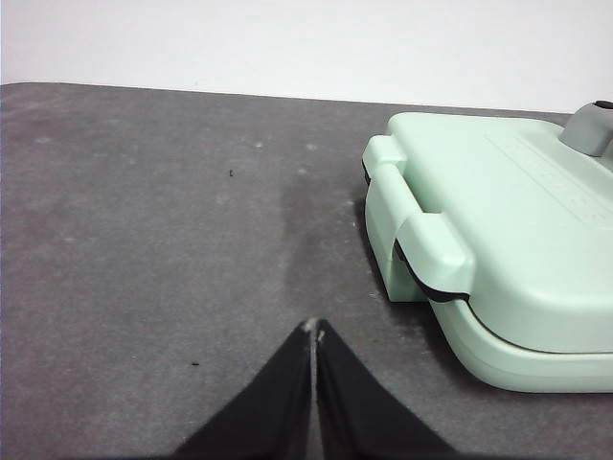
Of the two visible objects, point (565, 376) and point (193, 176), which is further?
point (193, 176)

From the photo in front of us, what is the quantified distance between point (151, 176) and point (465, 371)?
329 millimetres

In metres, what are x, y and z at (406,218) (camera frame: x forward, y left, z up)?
(0.264, -0.056, 0.008)

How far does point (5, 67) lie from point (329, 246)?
58.2cm

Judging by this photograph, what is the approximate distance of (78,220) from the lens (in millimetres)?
354

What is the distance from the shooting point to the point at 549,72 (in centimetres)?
70.7

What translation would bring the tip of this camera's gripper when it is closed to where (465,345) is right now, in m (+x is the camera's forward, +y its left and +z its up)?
(0.104, -0.078, -0.030)

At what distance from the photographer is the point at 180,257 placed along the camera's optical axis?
1.071 feet

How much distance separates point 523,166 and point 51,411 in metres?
0.32

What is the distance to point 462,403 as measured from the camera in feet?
0.79

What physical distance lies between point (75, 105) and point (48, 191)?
9.46 inches

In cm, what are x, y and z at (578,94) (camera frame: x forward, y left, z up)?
(73.5, -44.6, 22.9)

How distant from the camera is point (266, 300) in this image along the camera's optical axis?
29.7 centimetres

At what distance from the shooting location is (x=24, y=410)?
0.710 ft

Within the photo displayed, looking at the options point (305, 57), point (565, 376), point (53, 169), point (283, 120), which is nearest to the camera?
point (565, 376)

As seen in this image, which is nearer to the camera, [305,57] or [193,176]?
[193,176]

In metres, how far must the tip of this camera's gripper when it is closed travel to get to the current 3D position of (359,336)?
0.16

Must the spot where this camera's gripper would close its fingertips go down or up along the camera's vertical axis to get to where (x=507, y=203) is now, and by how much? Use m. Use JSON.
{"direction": "up", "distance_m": 0.045}

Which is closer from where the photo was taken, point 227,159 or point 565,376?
point 565,376

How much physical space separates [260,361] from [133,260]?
132mm

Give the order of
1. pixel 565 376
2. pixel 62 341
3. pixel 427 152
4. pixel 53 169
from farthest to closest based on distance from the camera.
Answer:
pixel 53 169 > pixel 427 152 > pixel 62 341 > pixel 565 376

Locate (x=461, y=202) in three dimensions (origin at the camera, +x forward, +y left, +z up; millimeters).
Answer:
(256, -86, 16)

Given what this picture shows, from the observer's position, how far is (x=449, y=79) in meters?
0.70

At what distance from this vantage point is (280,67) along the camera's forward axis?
66.3 cm

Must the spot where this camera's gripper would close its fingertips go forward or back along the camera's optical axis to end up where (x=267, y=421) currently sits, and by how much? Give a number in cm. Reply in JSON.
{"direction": "back", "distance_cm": 4.9}

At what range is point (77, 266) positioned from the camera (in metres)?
0.31

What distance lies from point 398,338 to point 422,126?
0.18 metres
